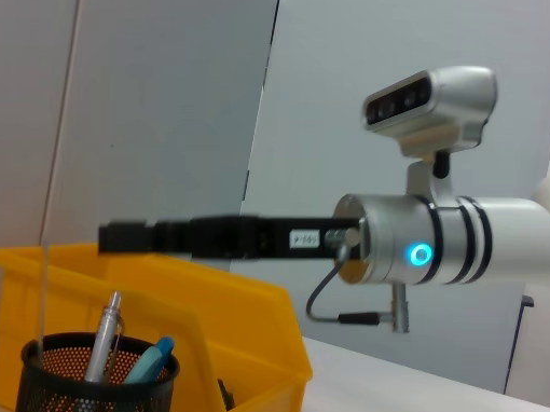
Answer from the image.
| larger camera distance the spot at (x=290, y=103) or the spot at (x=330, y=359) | The spot at (x=290, y=103) |
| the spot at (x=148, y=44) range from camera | 64.8 cm |
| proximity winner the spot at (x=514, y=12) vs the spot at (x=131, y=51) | The spot at (x=131, y=51) |
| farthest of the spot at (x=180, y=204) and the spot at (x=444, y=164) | The spot at (x=180, y=204) |
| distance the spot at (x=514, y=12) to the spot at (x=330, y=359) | 51.1 cm |
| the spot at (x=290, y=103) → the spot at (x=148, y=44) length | 31.1 cm |
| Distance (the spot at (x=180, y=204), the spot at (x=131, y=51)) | 21.5 cm |
